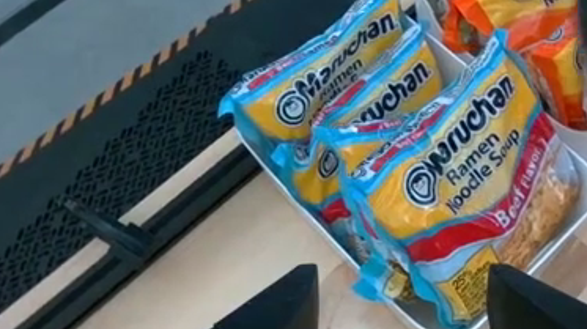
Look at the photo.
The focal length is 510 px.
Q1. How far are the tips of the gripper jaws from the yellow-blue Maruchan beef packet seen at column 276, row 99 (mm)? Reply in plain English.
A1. Something like 212 millimeters.

